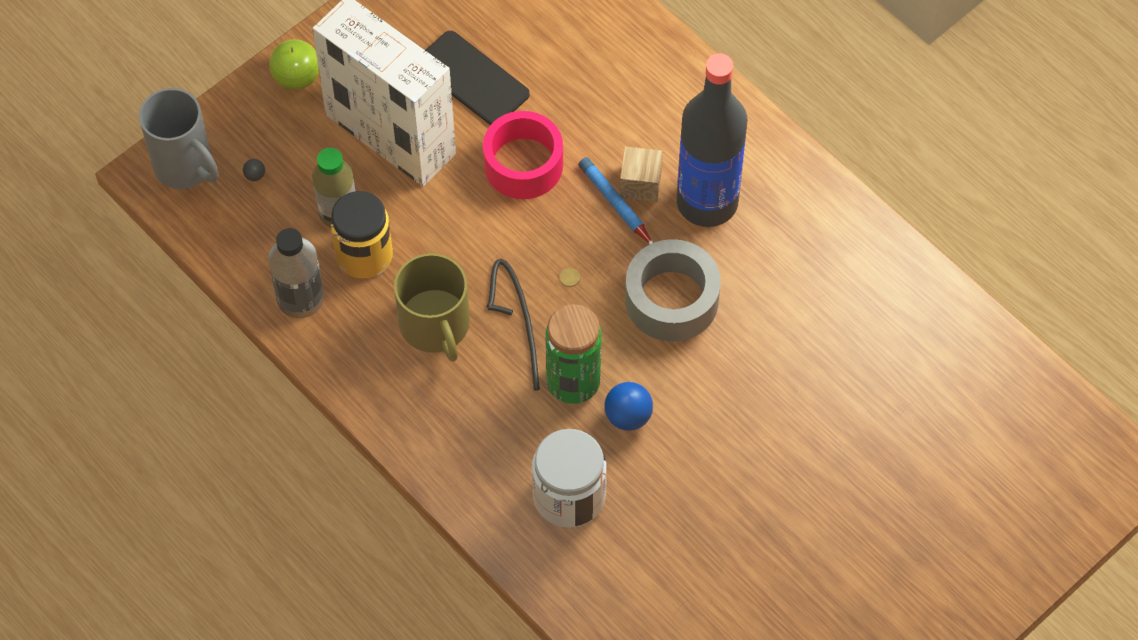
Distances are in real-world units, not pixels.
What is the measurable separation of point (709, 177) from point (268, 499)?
3.640 ft

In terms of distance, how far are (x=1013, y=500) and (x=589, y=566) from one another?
49.5 centimetres

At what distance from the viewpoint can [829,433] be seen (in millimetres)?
3067

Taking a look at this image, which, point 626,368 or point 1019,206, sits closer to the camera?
point 626,368

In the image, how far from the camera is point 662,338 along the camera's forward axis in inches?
122.75

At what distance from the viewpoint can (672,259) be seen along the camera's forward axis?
3.137 meters

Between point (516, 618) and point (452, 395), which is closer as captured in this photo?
point (452, 395)

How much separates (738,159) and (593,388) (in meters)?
0.318

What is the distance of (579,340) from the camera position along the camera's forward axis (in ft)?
9.726

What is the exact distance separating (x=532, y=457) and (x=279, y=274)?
0.362m

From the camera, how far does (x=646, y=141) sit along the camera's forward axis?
325.1 cm

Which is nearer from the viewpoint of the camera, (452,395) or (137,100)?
(452,395)

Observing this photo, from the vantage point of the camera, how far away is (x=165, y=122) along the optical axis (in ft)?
10.526

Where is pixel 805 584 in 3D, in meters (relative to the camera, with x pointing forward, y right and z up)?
(2.980, 0.268, -0.300)

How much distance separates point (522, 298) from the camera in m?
3.142

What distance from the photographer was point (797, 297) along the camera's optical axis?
3150mm

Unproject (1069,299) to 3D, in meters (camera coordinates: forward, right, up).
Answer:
(4.061, 0.772, 0.032)
